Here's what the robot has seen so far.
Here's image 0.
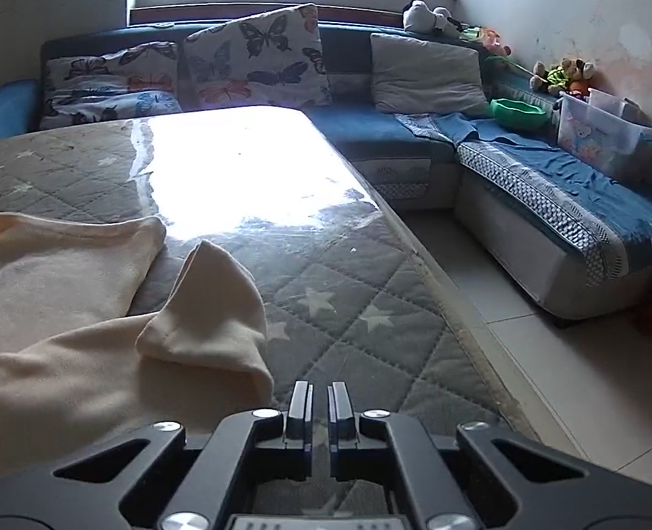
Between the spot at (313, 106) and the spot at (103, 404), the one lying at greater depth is the spot at (313, 106).
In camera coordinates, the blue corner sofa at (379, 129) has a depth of 5.5 ft.
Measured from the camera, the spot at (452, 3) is 8.7 ft away.
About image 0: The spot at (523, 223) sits 4.5 ft from the camera.
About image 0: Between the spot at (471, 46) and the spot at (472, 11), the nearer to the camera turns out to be the spot at (471, 46).
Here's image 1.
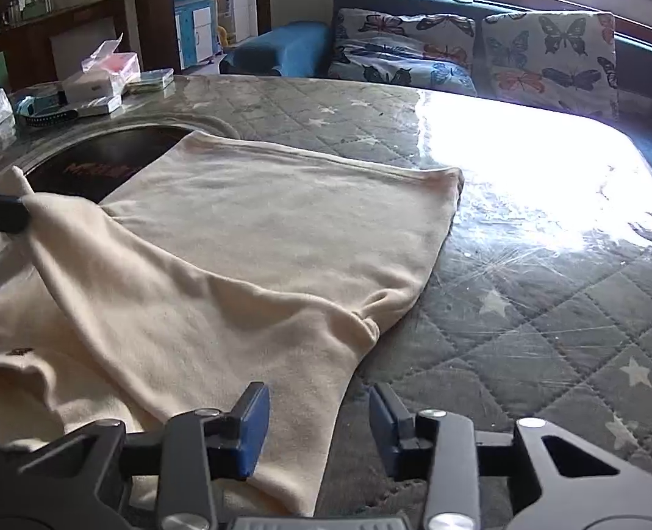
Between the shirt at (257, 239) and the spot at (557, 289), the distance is 0.7 ft.
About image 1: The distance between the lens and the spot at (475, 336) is 0.8 ft.
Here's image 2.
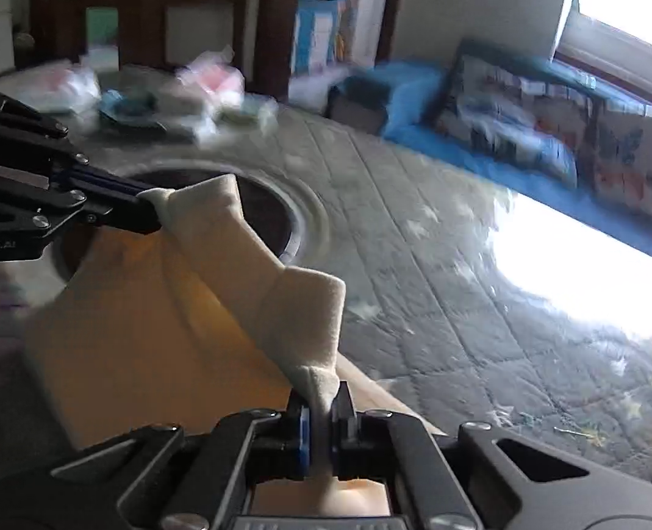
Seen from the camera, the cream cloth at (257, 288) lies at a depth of 0.5 ft.
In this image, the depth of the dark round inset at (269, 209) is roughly 1.5 ft.
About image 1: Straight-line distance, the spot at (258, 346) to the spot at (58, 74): 9.4 ft.
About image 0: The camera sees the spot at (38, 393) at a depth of 0.5 ft.
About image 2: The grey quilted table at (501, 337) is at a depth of 1.1 ft.
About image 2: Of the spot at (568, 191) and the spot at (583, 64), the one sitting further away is the spot at (583, 64).
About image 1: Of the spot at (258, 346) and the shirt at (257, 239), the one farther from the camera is the shirt at (257, 239).
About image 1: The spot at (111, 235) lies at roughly 0.8 ft from the camera.
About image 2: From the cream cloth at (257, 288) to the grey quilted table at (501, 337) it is 0.8 ft.
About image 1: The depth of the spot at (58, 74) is 7.4 ft.
